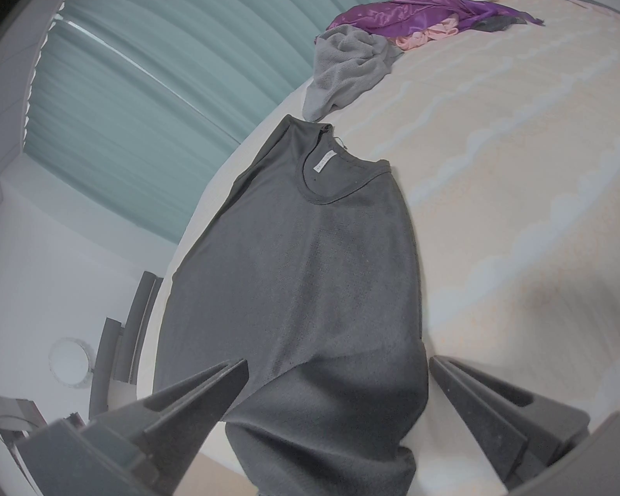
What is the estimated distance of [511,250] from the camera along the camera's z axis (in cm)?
7.0

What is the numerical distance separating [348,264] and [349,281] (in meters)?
0.01

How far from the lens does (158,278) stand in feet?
6.70

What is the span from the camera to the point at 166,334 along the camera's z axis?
15.66 inches

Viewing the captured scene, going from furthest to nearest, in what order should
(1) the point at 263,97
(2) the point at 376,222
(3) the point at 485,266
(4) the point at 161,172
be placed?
1. (4) the point at 161,172
2. (1) the point at 263,97
3. (2) the point at 376,222
4. (3) the point at 485,266

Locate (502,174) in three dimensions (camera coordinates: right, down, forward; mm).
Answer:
(115, -47, 86)

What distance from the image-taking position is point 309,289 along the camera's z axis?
0.15m

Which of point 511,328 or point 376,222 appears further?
point 376,222

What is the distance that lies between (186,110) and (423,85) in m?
1.78

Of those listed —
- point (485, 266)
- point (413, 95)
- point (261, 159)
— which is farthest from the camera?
point (261, 159)

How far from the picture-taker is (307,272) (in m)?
0.16

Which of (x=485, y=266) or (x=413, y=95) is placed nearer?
(x=485, y=266)

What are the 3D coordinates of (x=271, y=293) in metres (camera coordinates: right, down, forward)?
(-0.037, 0.042, 0.186)

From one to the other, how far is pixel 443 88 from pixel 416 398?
27.5 cm

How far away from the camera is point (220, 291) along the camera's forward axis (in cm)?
27.6

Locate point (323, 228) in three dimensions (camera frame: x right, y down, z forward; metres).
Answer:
(0.012, -0.017, 0.177)

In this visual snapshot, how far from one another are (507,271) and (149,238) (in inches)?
116.97

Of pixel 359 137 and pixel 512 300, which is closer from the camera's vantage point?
pixel 512 300

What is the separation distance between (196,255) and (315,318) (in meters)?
0.45

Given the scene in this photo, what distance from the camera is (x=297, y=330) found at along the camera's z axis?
0.14 metres

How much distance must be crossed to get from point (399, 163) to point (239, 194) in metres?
0.35

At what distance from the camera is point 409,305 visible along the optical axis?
0.10 metres

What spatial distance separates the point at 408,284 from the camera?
0.331 ft
